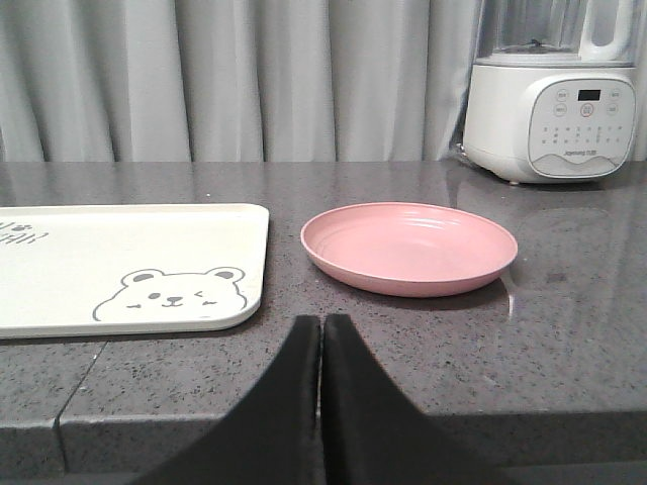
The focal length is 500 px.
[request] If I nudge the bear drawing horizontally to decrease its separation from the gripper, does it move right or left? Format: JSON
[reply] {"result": "right"}
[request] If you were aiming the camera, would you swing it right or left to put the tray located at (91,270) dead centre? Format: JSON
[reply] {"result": "left"}
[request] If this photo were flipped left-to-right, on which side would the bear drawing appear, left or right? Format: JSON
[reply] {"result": "right"}
